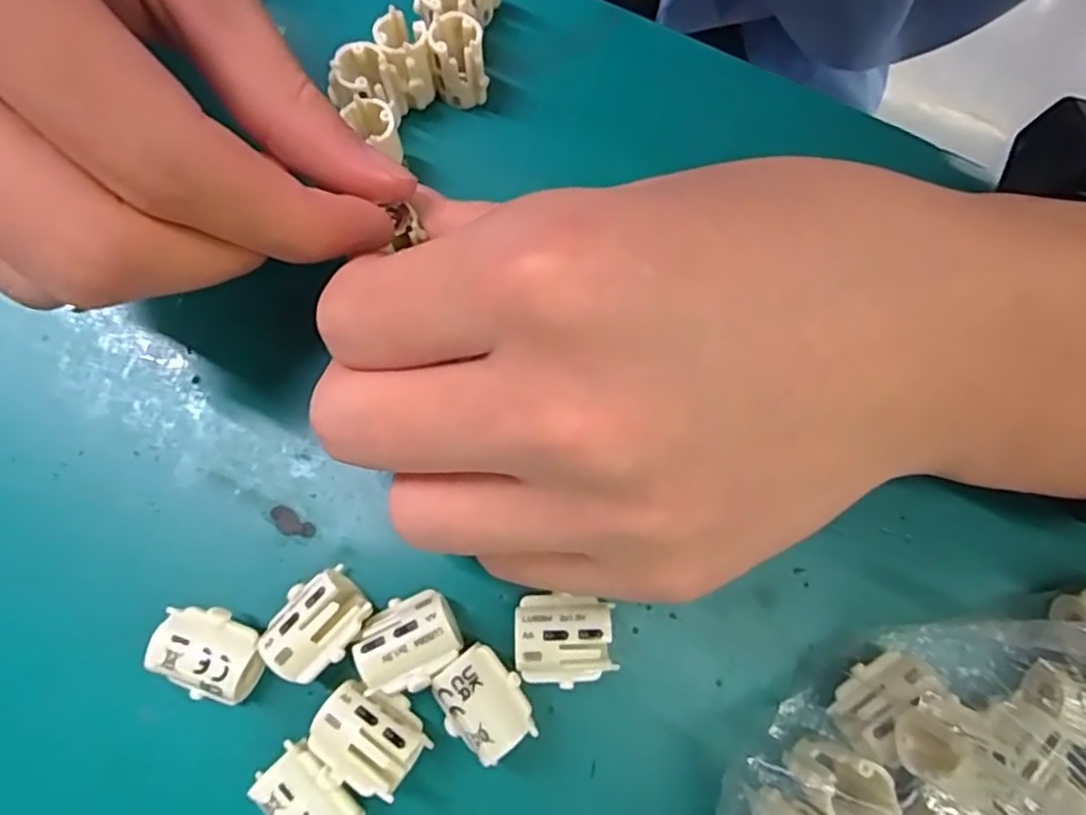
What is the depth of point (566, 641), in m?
0.141
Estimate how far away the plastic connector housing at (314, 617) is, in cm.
14.9
